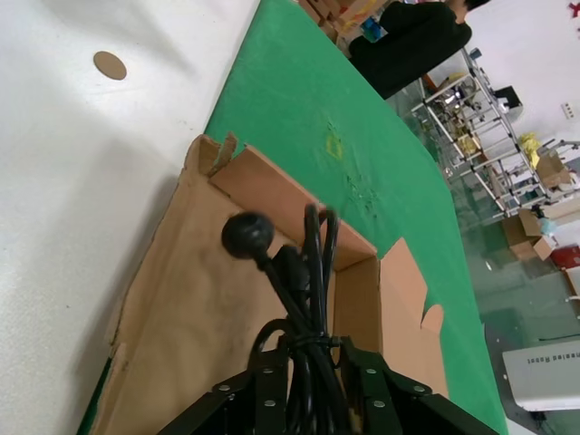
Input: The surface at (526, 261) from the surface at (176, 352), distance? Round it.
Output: 561cm
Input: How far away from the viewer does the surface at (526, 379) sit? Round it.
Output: 193cm
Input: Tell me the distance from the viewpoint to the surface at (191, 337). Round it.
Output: 24cm
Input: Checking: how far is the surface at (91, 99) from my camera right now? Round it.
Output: 26cm
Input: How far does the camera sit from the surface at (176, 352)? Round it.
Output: 22cm
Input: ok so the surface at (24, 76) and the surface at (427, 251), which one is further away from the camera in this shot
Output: the surface at (427, 251)
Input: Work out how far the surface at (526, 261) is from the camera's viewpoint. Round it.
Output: 477cm
